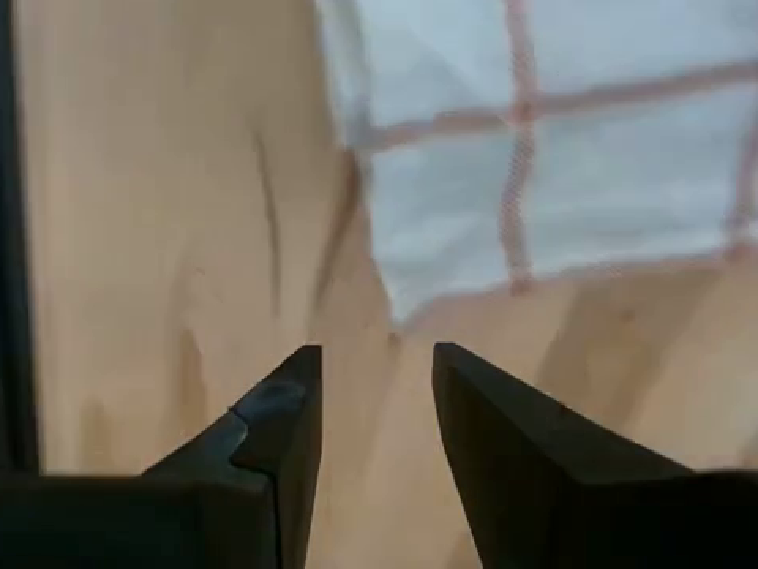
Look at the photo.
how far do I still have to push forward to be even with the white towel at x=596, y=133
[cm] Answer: Approx. 6.0 cm.
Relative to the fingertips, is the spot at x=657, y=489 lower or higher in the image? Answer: Lower.
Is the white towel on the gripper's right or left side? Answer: Right.
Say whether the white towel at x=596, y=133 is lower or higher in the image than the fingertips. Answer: Higher.
